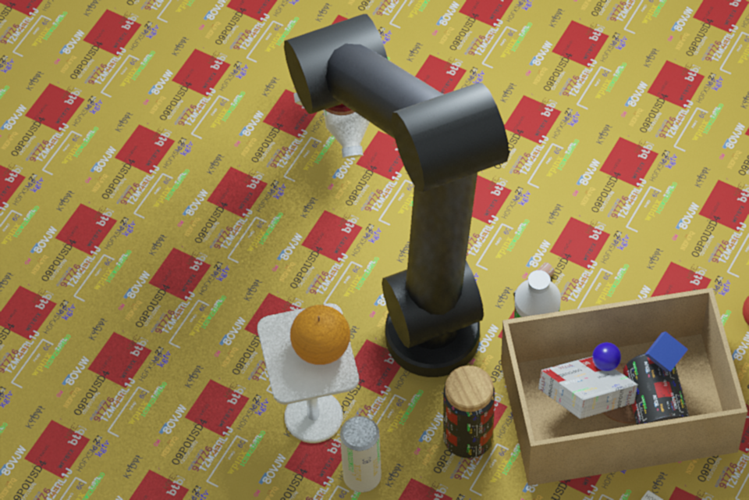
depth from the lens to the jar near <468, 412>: ~3.24 m
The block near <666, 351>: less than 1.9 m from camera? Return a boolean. False
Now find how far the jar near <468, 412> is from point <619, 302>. ~0.28 m
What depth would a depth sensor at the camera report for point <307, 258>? ~3.53 m
